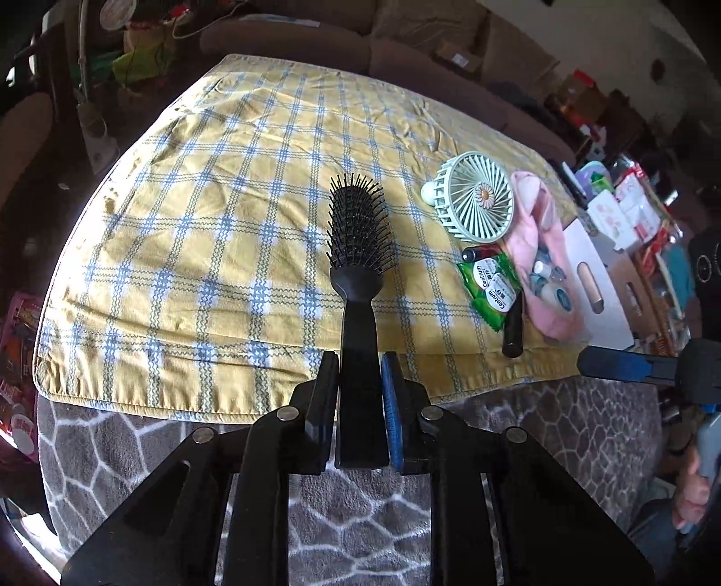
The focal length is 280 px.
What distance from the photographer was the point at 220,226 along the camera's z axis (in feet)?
0.526

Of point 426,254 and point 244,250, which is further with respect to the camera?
point 426,254

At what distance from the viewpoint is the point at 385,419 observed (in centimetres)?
9.8

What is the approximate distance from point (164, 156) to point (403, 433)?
0.254 metres

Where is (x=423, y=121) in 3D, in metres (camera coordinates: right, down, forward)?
(0.089, -0.231, 0.321)

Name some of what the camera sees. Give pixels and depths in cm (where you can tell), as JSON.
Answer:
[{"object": "black hairbrush", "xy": [359, 234], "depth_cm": 16.8}, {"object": "yellow plaid cloth", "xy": [203, 217], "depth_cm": 15.8}, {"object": "sofa", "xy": [315, 41]}, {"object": "white box", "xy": [595, 279], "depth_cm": 24.0}]

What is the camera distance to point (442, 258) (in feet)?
0.685

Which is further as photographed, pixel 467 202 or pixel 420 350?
pixel 467 202

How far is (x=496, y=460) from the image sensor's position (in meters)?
0.062

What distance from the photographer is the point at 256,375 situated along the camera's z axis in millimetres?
127

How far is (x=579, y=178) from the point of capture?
58.7cm

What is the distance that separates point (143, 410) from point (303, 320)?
0.331 ft

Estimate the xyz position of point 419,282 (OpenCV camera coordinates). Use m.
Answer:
(0.042, -0.006, 0.190)

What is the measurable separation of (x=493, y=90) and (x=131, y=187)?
156.7 cm

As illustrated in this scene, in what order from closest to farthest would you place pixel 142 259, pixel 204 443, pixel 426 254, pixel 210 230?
pixel 204 443 < pixel 142 259 < pixel 210 230 < pixel 426 254

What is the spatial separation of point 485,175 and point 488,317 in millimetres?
124

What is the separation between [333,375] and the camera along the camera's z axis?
102 mm

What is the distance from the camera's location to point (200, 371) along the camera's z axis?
0.117m
